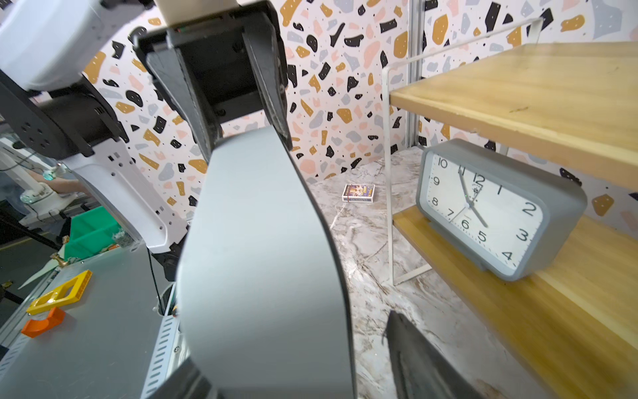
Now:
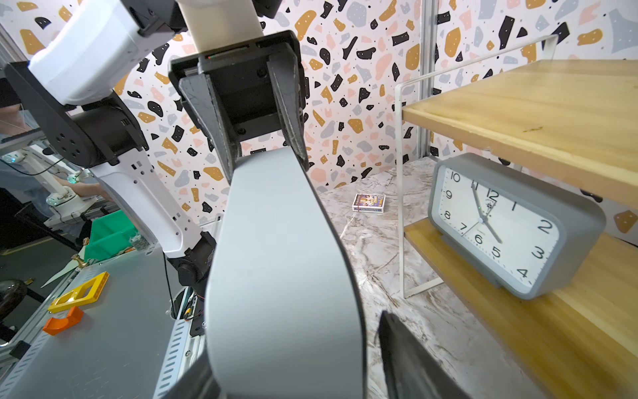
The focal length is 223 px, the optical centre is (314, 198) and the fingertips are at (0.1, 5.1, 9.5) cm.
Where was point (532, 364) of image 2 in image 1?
[516, 344]
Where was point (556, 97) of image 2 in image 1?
[541, 79]
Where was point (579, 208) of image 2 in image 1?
[562, 189]
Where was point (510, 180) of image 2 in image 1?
[496, 164]
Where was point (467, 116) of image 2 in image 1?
[454, 98]
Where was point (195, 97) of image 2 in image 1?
[166, 74]
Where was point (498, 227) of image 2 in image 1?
[484, 211]
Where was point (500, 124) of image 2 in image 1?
[487, 105]
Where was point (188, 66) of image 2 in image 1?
[156, 41]
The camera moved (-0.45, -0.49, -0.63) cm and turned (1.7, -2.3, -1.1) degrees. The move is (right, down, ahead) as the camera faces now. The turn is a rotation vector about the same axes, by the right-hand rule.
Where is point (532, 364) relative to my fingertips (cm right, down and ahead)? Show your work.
Same point in image 1: (516, 344)
Lens distortion: small
With the camera's turn undone = (516, 344) rotated by (-1.7, 2.3, 1.1) degrees = (534, 364)
Shift in x = 534 - 532 = 2 px, too small to triangulate
Estimated depth ≈ 19.3 cm
Right of the camera ≈ 18.9 cm
Down from the camera ≈ 13.4 cm
Offset = (right, down, depth) - fingertips = (18.9, 13.4, 19.3) - (0.1, 5.1, 9.5) = (18.8, 8.3, 9.8) cm
Would closing now pinch that exact spot? no
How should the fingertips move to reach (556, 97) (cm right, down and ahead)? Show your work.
Same point in image 1: (541, 79)
Lens distortion: small
With the camera's turn undone = (541, 79) rotated by (-1.7, 2.3, 1.1) degrees = (559, 87)
Shift in y = 87 - 97 = -10 px
Pixels from centre = 87 - 198 = -111 px
Depth = (focal length × move down - pixels from centre × move ahead) / shift = (223 × (-0.49) - (-111) × (-0.63)) / (-10) = (-109.27 - 69.93) / (-10) = -179.2 / (-10) = 17.9 cm
Right of the camera ≈ 19.5 cm
Down from the camera ≈ -7.5 cm
Offset = (right, down, depth) - fingertips = (19.5, -7.5, 17.9) - (0.1, 5.1, 9.5) = (19.4, -12.6, 8.4) cm
Would closing now pinch that exact spot? no
